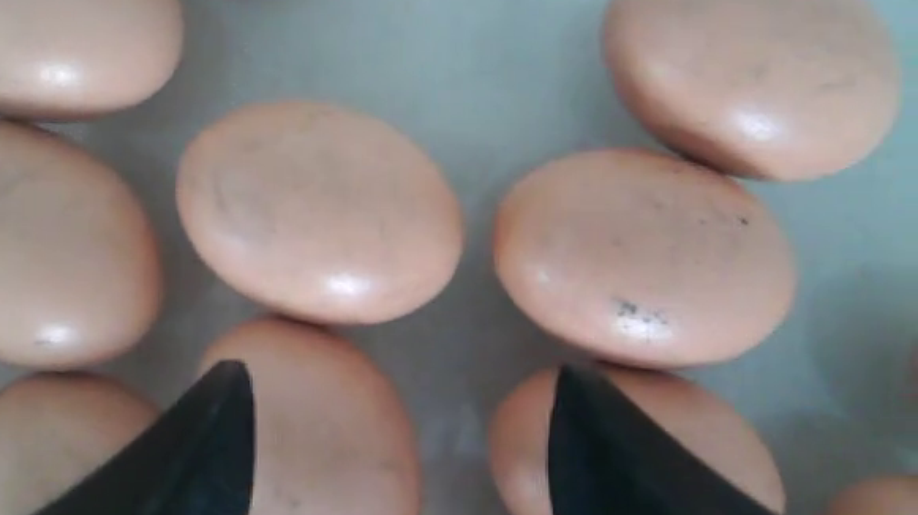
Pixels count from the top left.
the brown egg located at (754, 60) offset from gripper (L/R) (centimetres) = 6.1 right
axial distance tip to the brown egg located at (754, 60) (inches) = 1.4
